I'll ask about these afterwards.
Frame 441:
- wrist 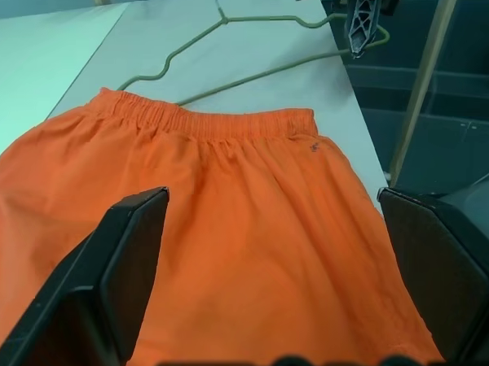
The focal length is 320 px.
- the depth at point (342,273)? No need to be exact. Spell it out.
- eight inches
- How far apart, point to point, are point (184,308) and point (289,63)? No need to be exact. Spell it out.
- thirteen inches
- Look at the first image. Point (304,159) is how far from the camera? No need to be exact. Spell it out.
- ten inches
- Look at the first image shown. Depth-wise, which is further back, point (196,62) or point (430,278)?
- point (196,62)
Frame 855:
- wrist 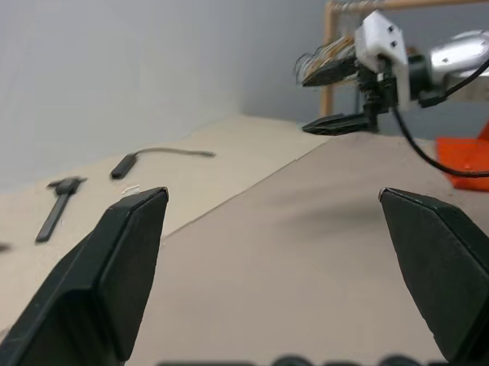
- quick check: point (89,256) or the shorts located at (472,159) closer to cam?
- point (89,256)
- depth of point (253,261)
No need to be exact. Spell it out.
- fifteen inches
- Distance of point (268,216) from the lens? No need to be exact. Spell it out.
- eighteen inches
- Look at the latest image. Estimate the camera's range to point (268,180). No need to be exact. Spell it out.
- twenty-two inches
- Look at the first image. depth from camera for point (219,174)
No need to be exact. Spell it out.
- eleven inches
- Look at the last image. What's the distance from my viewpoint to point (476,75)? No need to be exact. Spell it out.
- twelve inches
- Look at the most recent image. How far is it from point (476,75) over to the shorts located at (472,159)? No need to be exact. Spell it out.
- fourteen inches
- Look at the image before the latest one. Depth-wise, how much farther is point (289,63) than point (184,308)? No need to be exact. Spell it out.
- eight inches
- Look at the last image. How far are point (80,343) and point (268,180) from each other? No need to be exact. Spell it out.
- twenty inches
